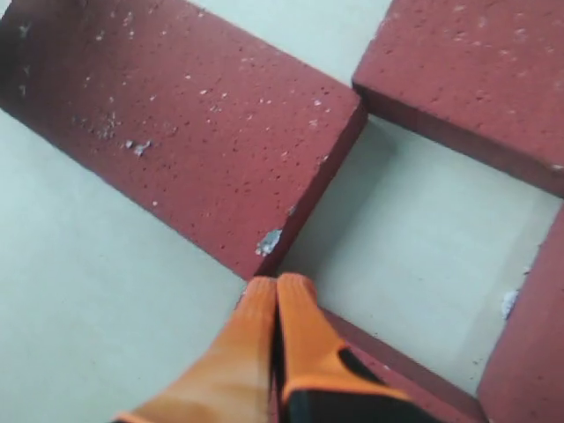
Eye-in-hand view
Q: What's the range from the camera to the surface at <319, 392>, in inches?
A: Somewhere near 2.6 inches.
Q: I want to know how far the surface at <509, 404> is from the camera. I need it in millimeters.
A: Roughly 195 millimeters.
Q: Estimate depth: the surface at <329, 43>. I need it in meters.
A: I'd say 0.287 meters.
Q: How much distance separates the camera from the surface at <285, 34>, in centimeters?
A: That's 29.5 centimeters.
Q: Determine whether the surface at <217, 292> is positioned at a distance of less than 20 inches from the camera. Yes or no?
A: Yes
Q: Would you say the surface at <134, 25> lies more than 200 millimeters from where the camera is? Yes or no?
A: Yes
